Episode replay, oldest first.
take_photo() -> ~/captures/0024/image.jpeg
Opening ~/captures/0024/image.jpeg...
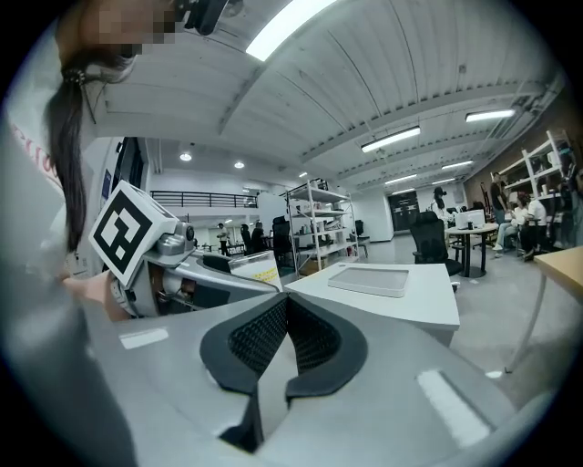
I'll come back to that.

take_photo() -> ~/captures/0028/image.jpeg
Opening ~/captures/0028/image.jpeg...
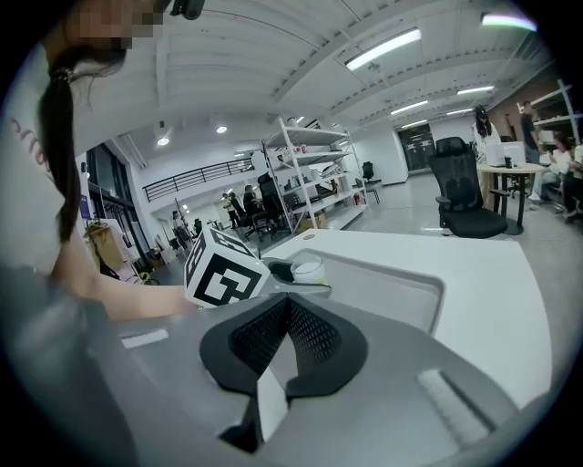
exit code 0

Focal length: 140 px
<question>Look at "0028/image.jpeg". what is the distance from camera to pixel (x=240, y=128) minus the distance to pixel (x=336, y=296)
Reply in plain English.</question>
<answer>Close to 14.9 feet.</answer>
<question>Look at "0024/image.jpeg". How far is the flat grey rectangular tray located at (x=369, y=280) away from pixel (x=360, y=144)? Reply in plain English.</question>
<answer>I get 8.4 feet.</answer>
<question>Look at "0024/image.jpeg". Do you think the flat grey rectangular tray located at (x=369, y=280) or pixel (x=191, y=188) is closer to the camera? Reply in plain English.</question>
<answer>The flat grey rectangular tray located at (x=369, y=280).</answer>
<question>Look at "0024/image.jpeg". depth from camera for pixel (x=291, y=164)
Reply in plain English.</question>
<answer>8.0 feet from the camera.</answer>
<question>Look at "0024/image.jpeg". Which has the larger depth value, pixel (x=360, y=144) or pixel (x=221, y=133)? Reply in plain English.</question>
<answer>My answer is pixel (x=360, y=144).</answer>
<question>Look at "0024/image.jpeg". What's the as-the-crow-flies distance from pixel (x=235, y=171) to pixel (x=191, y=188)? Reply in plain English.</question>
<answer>About 6.5 feet.</answer>
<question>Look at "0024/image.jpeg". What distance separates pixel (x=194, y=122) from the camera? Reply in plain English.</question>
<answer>The camera is 3.8 feet from pixel (x=194, y=122).</answer>
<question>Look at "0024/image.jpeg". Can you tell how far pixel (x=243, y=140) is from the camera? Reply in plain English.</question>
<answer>It's roughly 5.4 feet from the lens.</answer>
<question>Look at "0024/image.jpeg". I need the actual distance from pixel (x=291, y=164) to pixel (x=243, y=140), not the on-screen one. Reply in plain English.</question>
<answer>Roughly 3.4 feet in a straight line.</answer>
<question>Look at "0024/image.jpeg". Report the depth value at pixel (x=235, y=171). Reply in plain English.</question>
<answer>It's about 18.0 feet away.</answer>
